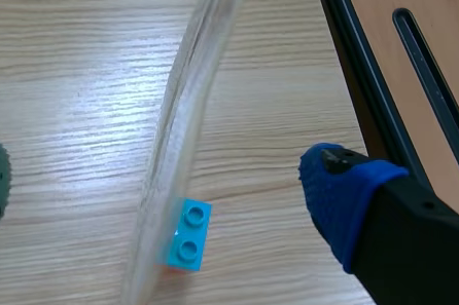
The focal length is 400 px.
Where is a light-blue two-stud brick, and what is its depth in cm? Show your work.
Position in the image: (188, 236)
Edges: (181, 268), (194, 200)
Size in the image = √((194 − 181)² + (268 − 200)²) = 69 px
True size ≈ 3.2 cm
Depth = focal length × true size ÷ size in the image = 400 × 3.2 ÷ 69 = 18.6 cm
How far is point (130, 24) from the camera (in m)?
0.269
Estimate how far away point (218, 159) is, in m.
0.250
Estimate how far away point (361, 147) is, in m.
0.277
